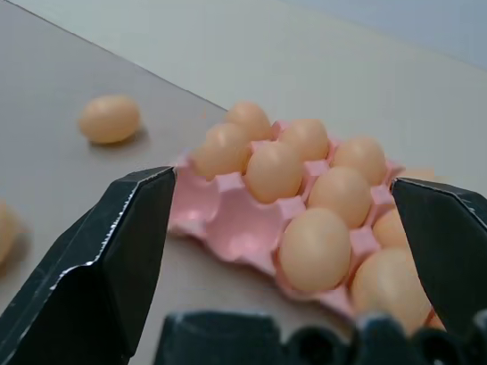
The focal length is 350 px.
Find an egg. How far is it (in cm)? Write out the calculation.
Pixel: (315, 242)
Edges: (314, 208), (314, 291)
Size in the image = 291 − 208 = 83 px
Real size ≈ 4.6 cm
Distance = focal length × real size ÷ size in the image = 350 × 4.6 ÷ 83 = 19.4 cm
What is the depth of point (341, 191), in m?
0.22
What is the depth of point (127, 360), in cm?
6.7
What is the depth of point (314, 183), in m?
0.24
